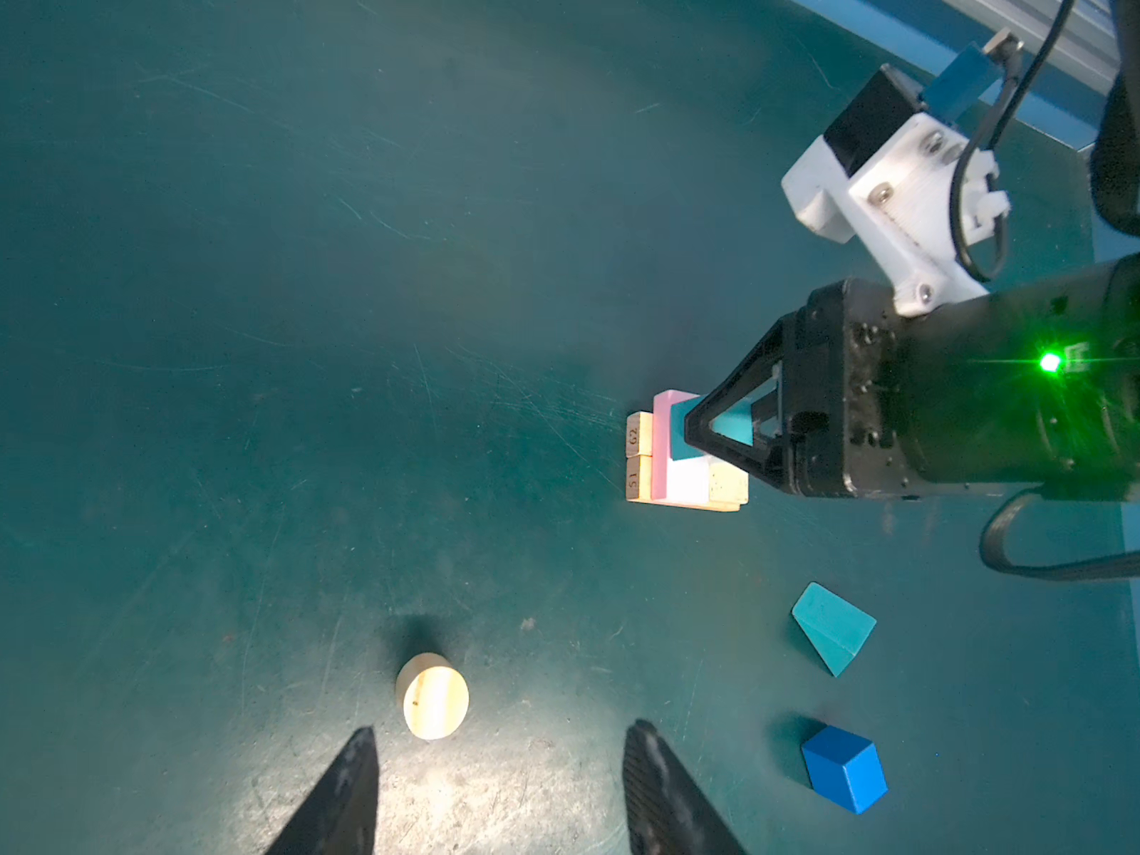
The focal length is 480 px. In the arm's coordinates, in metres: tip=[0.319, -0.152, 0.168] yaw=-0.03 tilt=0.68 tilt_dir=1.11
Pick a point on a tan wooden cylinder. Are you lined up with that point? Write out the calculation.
Tan wooden cylinder: at (434, 695)
Spot straight below the gripper: (396, 617)
Gap right in the image ≈ 0.015 m
Gap up in the image ≈ -0.029 m
Image right, in the arm's axes = (cos(yaw), sin(yaw)) = (cos(-0.03), sin(-0.03)) = (1.000, -0.030)
Image up, in the arm's axes = (-sin(yaw), cos(yaw)) = (0.030, 1.000)
Move = gap right * image right + gap up * image up = 0.015 * (1.000, -0.030) + (-0.029) * (0.030, 1.000) = (0.014, -0.029) m
New position = tip + move = (0.319, -0.152) + (0.014, -0.029) = (0.333, -0.181) m
Length of the move = sqrt(0.014^2 + (-0.029)^2) = 0.032 m
Lined up (within 0.02 m)? 0.032 >= 0.02, so no
